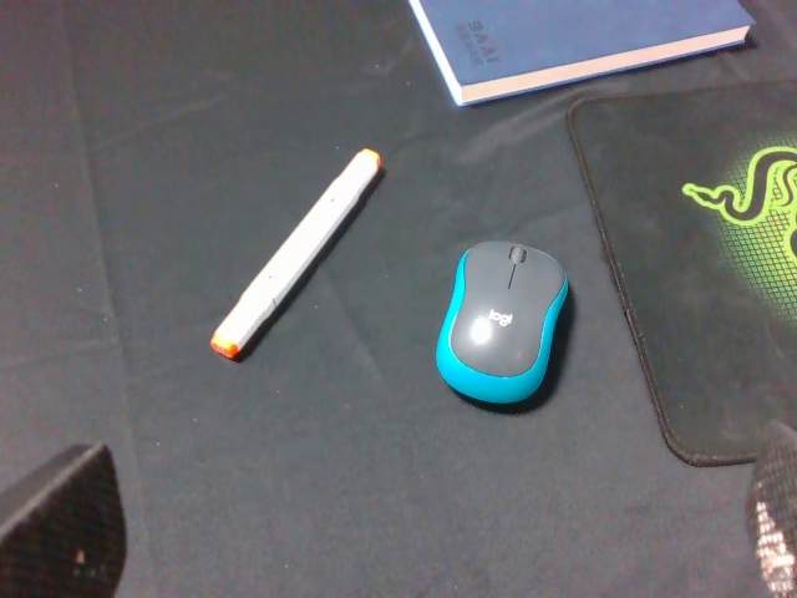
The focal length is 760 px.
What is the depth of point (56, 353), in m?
0.395
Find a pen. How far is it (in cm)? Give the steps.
Pixel: (295, 253)
Opposite edges: (284, 242), (310, 263)
Apparent span = sqrt((310 - 284)^2 + (263 - 242)^2) = 33 px
True span ≈ 1.9 cm
Depth = focal length * true span / apparent span = 760 * 1.9 / 33 = 43.8 cm
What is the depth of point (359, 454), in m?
0.367
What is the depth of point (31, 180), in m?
0.457
